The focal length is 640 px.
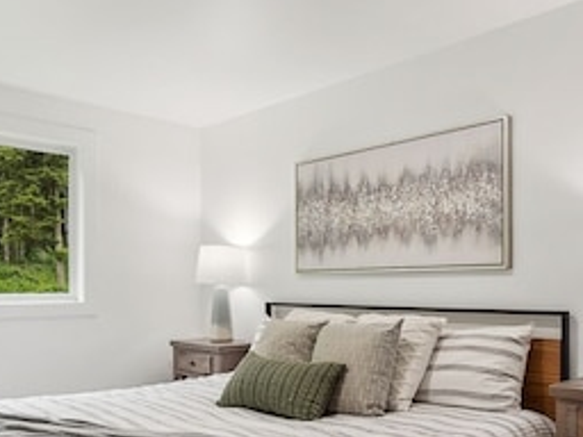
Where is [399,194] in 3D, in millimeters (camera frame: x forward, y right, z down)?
(3523, 590, -110)

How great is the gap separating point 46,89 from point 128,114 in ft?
2.05

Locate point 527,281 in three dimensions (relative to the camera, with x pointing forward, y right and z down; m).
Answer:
(2.97, 1.10, 0.31)

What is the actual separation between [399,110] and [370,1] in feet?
2.73

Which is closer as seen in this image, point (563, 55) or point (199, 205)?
point (563, 55)

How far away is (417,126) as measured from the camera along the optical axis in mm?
3489

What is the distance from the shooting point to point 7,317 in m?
3.88

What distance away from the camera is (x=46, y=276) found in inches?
167

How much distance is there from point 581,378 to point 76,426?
2061mm

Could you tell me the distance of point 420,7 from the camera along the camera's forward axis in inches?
116

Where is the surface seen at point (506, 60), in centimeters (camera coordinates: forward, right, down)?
(314, 102, -72)

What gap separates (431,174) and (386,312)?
0.77 m

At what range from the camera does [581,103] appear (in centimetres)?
287

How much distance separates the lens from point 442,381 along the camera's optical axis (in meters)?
2.76

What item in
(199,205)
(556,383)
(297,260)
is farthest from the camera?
(199,205)

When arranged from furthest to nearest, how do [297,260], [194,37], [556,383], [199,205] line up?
[199,205], [297,260], [194,37], [556,383]

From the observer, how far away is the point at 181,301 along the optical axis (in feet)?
15.5

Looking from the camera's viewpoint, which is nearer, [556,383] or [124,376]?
[556,383]

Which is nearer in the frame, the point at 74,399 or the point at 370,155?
the point at 74,399

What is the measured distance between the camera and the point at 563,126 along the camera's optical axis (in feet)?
9.57

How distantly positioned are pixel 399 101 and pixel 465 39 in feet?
1.54

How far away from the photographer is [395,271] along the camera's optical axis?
139 inches

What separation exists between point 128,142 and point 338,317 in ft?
6.95
